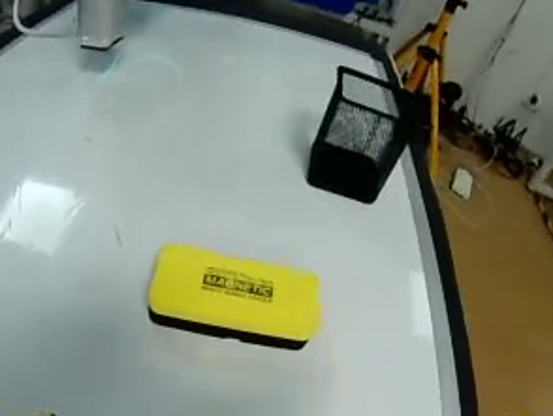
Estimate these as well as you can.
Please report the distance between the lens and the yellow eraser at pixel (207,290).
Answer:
252 millimeters
